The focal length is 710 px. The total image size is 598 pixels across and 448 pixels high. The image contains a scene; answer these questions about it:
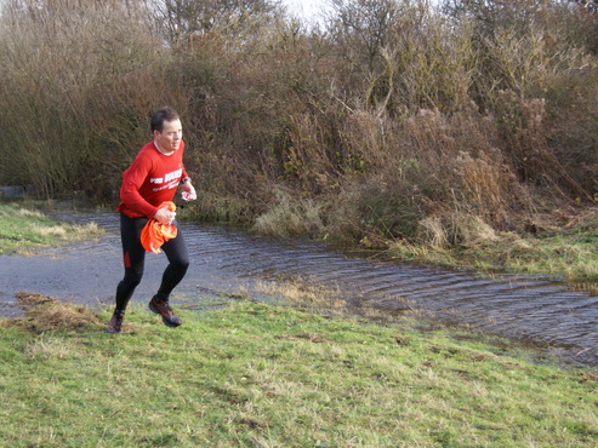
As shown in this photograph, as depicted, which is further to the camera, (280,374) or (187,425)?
(280,374)

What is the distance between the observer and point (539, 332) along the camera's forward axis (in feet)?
24.6

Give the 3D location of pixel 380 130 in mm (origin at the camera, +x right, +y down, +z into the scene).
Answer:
(1919, -2221, 16676)

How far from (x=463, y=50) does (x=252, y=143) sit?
244 inches

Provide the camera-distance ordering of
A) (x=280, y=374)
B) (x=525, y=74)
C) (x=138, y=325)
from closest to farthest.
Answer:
(x=280, y=374) → (x=138, y=325) → (x=525, y=74)

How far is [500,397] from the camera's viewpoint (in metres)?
4.98

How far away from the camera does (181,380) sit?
17.0 ft

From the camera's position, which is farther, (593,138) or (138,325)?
(593,138)

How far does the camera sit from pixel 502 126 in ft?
51.4

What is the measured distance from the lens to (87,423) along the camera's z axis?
4.32 metres

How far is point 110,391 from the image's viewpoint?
192 inches

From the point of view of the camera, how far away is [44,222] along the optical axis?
16.6 metres

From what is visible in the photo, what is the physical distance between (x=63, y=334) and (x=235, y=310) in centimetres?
214

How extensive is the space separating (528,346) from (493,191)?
21.2 ft

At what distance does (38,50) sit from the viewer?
22.1 meters

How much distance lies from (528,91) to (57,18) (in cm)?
1600

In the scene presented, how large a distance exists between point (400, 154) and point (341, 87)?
5173mm

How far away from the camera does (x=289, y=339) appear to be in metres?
6.48

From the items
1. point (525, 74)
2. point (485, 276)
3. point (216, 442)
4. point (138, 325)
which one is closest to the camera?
point (216, 442)

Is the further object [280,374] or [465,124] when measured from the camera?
[465,124]

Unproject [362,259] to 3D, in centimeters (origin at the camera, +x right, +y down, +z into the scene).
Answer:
(110, 62, 1230)

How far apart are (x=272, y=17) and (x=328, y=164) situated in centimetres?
713

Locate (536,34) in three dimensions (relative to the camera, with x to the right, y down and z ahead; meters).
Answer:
(6.22, -4.96, 18.48)
